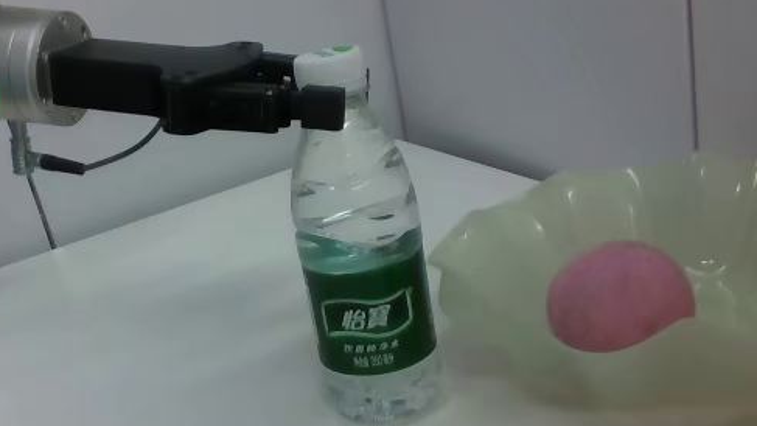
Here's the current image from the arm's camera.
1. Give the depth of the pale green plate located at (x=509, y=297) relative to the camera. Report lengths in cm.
About 52.3 cm.
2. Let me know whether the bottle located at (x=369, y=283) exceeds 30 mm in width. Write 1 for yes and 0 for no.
1
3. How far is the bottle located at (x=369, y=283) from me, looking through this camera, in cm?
About 42.6 cm.
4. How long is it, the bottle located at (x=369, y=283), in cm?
About 18.1 cm.
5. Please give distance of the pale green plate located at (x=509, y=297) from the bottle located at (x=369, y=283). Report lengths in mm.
About 131 mm.
